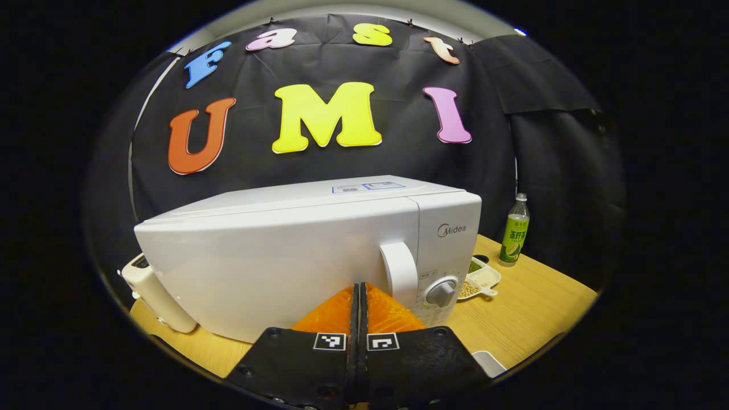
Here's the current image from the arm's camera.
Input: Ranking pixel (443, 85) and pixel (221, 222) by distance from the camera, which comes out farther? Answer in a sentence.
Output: For pixel (443, 85) versus pixel (221, 222), the deeper object is pixel (443, 85).
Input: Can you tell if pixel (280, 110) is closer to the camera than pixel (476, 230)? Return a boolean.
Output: False
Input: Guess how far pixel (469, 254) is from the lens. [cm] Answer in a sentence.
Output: Measured from the camera, pixel (469, 254) is 16.4 cm away.
